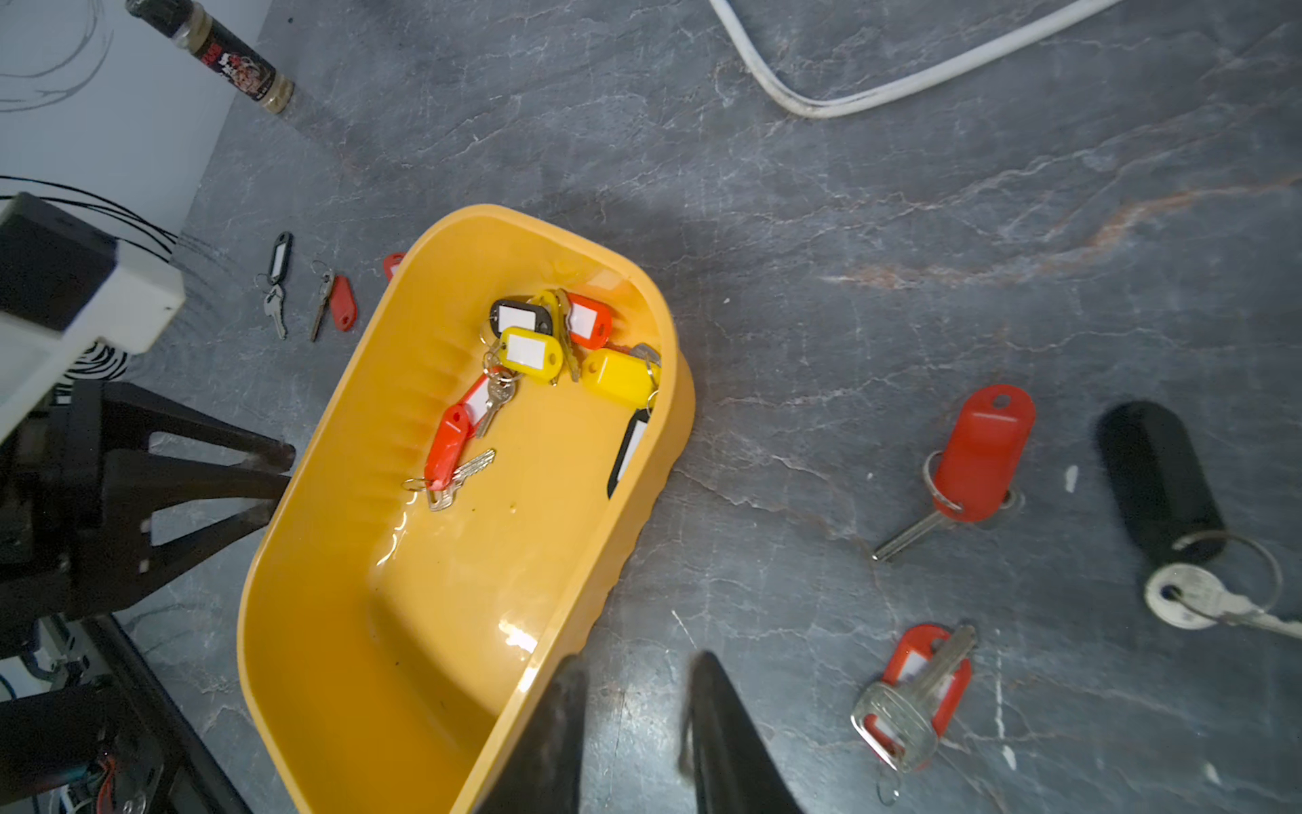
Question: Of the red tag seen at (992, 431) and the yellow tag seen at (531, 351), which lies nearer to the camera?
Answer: It looks like the red tag is nearer.

